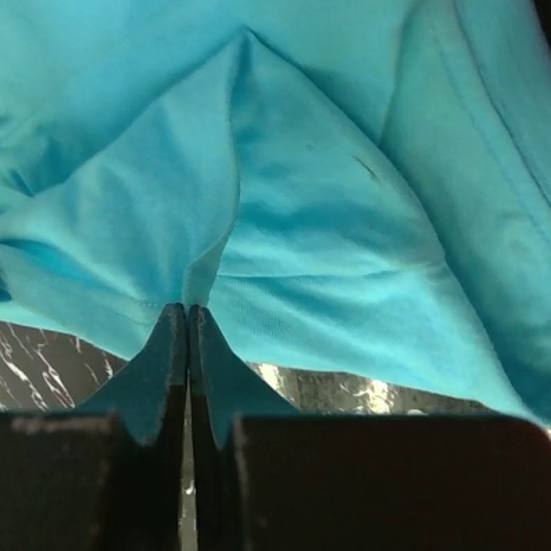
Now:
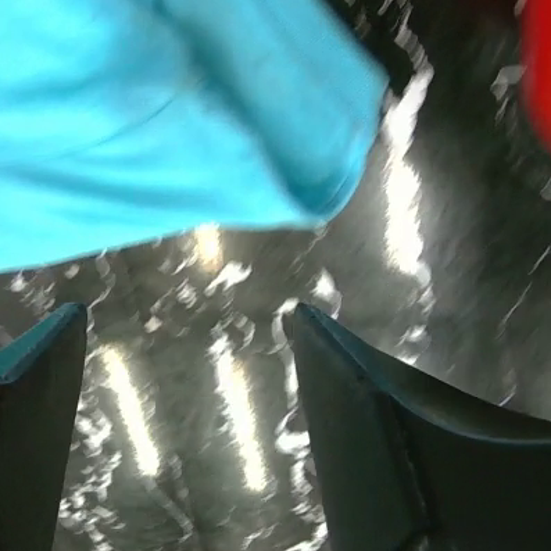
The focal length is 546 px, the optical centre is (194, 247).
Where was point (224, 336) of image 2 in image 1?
hidden
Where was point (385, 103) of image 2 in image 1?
out of view
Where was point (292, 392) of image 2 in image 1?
hidden
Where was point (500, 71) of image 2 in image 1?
out of view
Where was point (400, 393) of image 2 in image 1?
on the gripper
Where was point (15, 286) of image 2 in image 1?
hidden
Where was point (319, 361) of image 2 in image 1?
on the gripper
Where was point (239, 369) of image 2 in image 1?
hidden
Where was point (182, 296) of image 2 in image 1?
hidden
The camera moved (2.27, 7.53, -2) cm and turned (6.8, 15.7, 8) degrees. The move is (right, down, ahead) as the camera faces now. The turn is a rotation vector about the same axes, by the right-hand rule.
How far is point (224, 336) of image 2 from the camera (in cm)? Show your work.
Same point in image 1: hidden, so can't triangulate
Estimated depth ≈ 27.0 cm
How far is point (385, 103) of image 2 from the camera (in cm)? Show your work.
Same point in image 1: out of view, so can't triangulate
Estimated depth ≈ 19.1 cm
